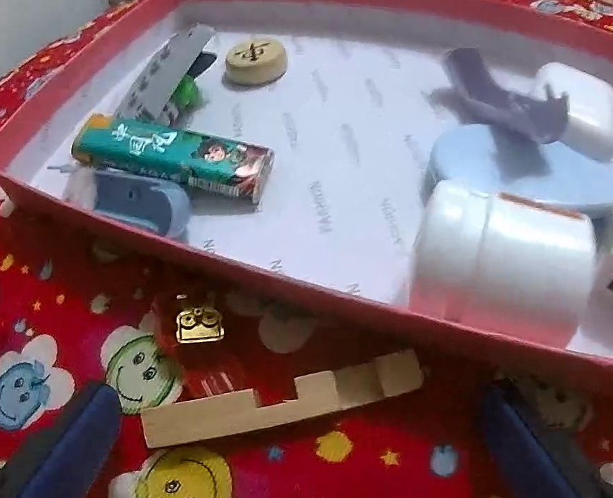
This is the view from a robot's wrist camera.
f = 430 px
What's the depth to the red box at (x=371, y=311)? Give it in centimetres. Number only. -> 9.8
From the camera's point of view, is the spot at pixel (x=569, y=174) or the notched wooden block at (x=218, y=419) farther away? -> spot at pixel (x=569, y=174)
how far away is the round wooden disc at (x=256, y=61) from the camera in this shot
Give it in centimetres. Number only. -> 19.2
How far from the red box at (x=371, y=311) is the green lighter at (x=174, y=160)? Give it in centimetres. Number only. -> 9.4
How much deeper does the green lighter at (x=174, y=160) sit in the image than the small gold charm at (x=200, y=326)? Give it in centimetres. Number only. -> 3.1
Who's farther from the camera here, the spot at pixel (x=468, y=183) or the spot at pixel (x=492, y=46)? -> spot at pixel (x=492, y=46)
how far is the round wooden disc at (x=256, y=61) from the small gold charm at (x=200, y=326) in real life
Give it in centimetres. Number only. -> 13.3
